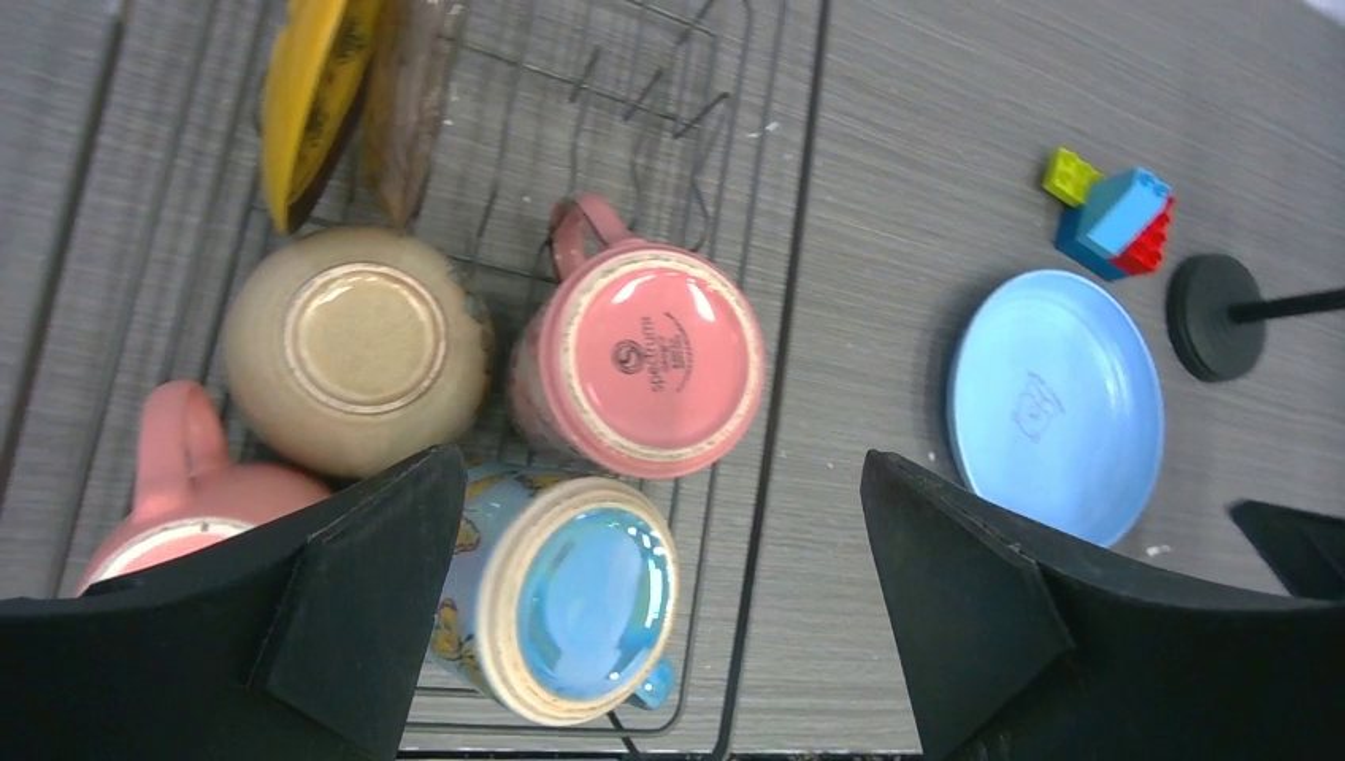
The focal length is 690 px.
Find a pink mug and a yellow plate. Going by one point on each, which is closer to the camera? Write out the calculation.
Pink mug: pixel (636, 373), depth ≈ 24.2 cm
Yellow plate: pixel (324, 43), depth ≈ 21.6 cm
Depths: 21.6 < 24.2
Closer to the camera: yellow plate
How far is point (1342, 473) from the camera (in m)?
0.630
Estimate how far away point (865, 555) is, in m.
0.434
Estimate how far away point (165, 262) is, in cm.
31.0
